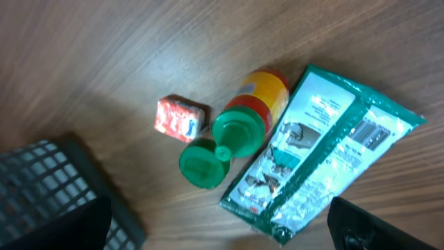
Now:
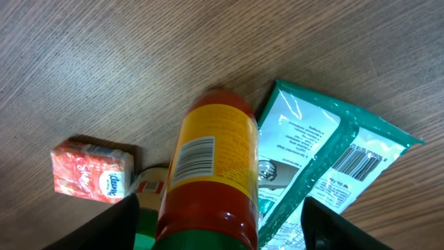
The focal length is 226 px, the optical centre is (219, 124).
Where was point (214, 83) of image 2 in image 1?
[265, 65]
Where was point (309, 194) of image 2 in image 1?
[328, 157]
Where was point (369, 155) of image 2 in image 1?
[379, 129]
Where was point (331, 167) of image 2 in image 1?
[347, 136]
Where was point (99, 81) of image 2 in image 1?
[193, 59]
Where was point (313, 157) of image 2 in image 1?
[332, 126]
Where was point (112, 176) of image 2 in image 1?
[190, 121]
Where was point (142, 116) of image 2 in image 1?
[215, 84]
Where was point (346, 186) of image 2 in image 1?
[359, 154]
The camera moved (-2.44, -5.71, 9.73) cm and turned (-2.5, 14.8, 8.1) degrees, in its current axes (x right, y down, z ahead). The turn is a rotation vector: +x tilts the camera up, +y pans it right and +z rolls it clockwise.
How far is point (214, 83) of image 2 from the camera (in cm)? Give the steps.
Same point in image 1: (265, 65)
Lens distortion: small
Corrected for the turn = (265, 65) rotated by (2.5, -14.8, -8.1) degrees = (197, 53)
Parallax in y = 53 - 83 = -30 px
Pixels from centre = 53 - 124 = -71 px
Depth = (focal length * move down - pixels from centre * move ahead) / parallax = (226 * (-5.71) - (-71) * 9.73) / (-30) = (-1290.46 - (-690.83)) / (-30) = -599.63 / (-30) = 20.0 cm
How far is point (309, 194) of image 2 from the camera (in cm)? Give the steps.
Same point in image 1: (328, 157)
Lens distortion: small
Corrected for the turn = (328, 157) rotated by (2.5, -14.8, -8.1) degrees = (265, 134)
Parallax in y = 134 - 194 = -60 px
Pixels from centre = 134 - 124 = 10 px
Depth = (focal length * move down - pixels from centre * move ahead) / parallax = (226 * (-5.71) - 10 * 9.73) / (-60) = (-1290.46 - 97.3) / (-60) = -1387.76 / (-60) = 23.1 cm
